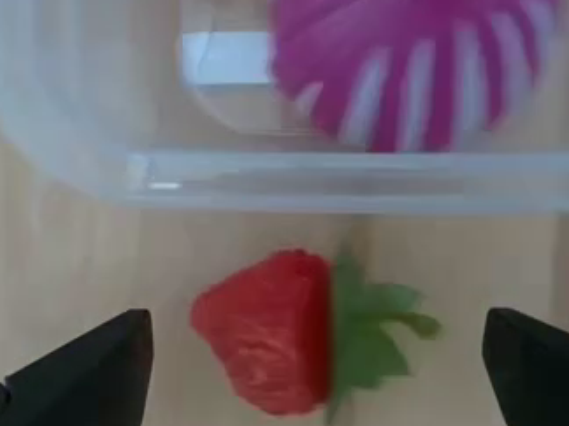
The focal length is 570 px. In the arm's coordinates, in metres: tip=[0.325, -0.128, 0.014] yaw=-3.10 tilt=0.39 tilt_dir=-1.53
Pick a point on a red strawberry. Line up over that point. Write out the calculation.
Red strawberry: at (260, 312)
Spot straight below the gripper: (324, 338)
Offset right in the image ≈ -0.012 m
Offset up in the image ≈ 0.004 m
Image right, in the arm's axes = (cos(yaw), sin(yaw)) = (cos(-3.10), sin(-3.10)) = (-0.999, -0.042)
Image up, in the arm's axes = (-sin(yaw), cos(yaw)) = (0.042, -0.999)
Move = offset right × image right + offset up × image up = -0.012 × (-0.999, -0.042) + 0.004 × (0.042, -0.999) = (0.012, -0.003) m
Target = tip + move = (0.325, -0.128) + (0.012, -0.003) = (0.337, -0.131) m
Distance to move = √(0.012² + (-0.003)²) = 0.012 m
Already lined up (within 0.02 m)? 0.012 < 0.02, so yes
